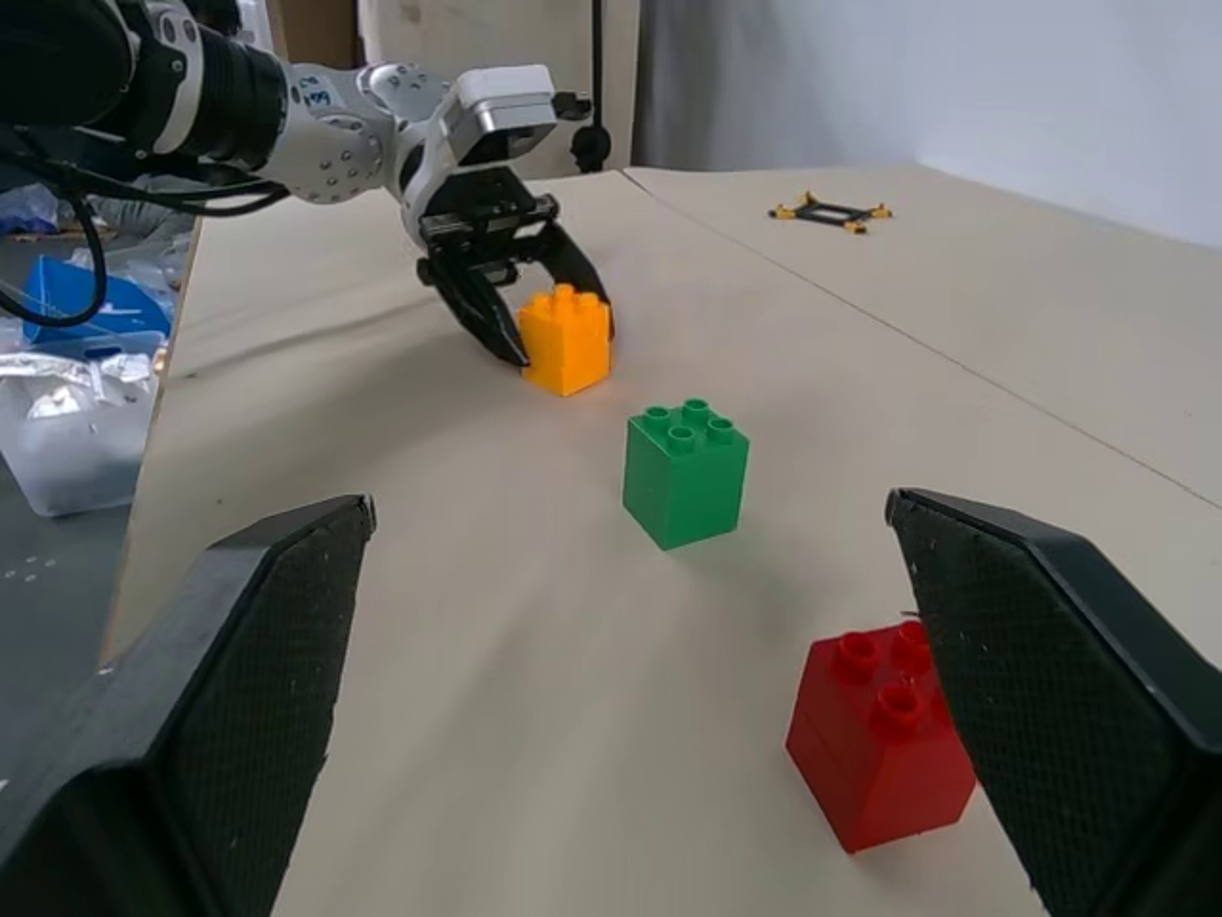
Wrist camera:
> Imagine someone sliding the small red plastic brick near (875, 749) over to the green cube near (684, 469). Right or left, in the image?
left
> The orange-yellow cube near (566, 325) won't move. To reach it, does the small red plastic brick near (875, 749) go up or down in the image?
up
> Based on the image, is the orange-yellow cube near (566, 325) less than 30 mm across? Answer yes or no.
No
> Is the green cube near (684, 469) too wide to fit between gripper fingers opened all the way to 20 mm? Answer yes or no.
Yes
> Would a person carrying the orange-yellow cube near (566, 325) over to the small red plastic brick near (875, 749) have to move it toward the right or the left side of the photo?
right
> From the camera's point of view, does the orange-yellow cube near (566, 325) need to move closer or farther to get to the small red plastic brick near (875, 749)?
closer
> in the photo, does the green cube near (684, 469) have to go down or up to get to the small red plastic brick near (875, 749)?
down
